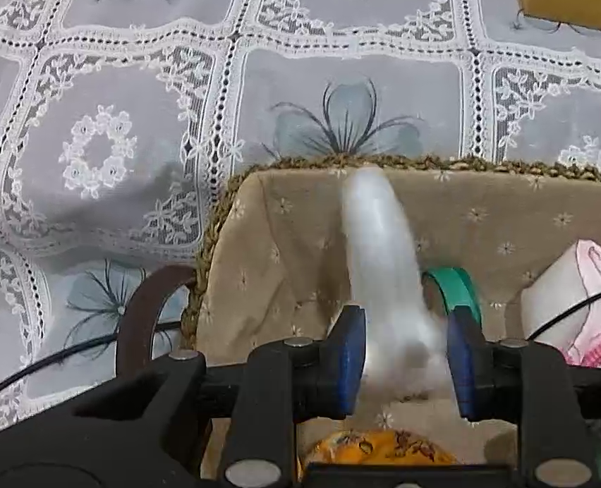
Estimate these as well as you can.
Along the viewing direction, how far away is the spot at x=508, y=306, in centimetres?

roughly 28.1 centimetres

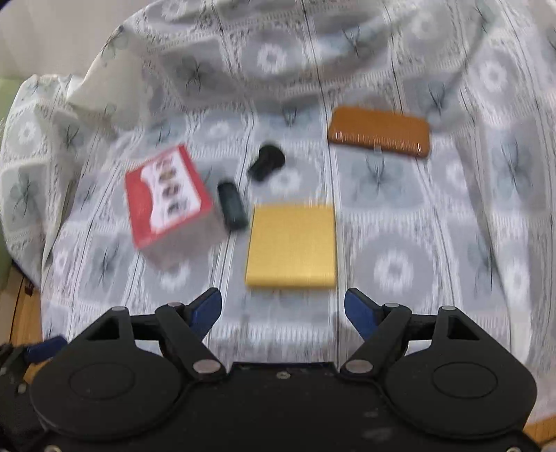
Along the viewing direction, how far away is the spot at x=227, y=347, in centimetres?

roughly 22.8 centimetres

